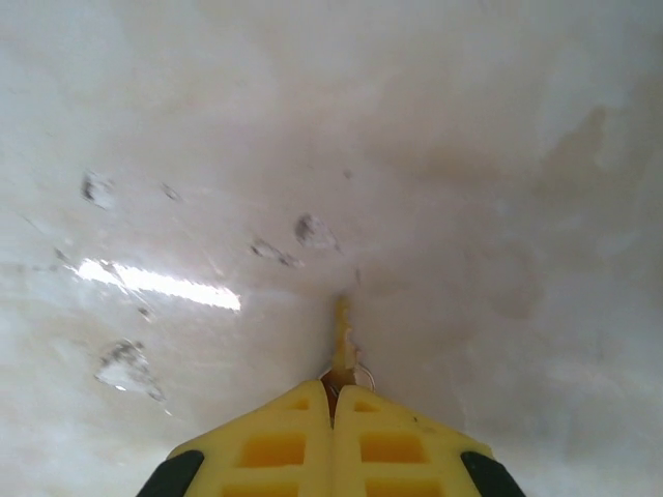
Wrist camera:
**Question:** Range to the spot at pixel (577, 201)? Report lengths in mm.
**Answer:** 82mm

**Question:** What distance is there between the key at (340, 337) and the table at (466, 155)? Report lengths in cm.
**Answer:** 4.7cm

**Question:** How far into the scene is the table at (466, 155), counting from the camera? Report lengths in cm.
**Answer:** 8.1cm

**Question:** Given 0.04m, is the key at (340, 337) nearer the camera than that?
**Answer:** no

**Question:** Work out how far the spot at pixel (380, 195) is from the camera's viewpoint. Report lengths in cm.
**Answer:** 8.3cm

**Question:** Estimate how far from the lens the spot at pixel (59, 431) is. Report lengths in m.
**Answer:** 0.102m

